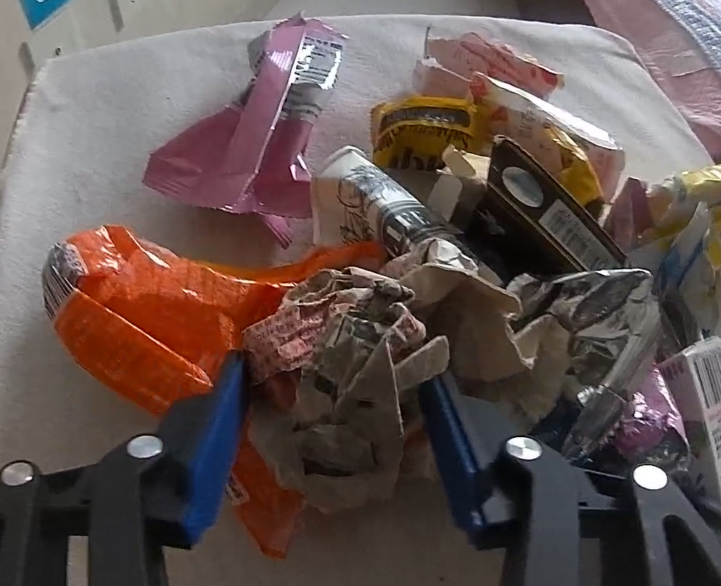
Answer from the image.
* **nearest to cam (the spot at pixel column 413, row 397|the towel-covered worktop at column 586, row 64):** spot at pixel column 413, row 397
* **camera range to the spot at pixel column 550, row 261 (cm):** 15.1
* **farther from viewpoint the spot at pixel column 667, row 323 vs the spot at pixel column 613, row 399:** spot at pixel column 667, row 323
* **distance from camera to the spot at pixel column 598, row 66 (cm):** 31.8
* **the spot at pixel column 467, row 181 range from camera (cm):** 15.7
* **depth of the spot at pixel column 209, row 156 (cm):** 17.1
